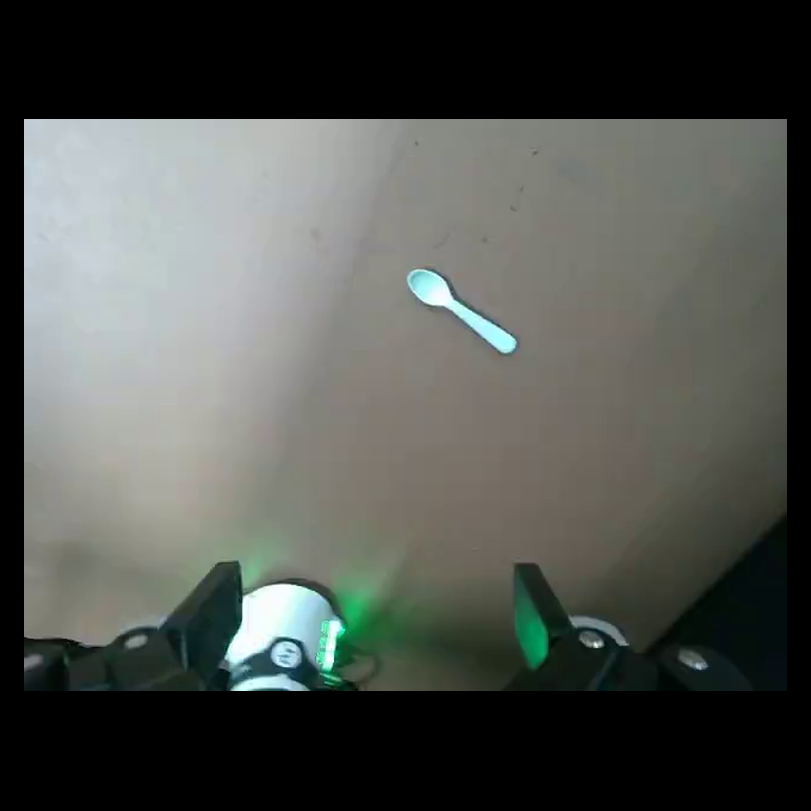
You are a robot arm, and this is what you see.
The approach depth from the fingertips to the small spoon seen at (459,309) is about 395 mm.
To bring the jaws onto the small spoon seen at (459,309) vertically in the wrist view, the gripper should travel 123 mm up.
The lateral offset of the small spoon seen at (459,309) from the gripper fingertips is 68 mm right.
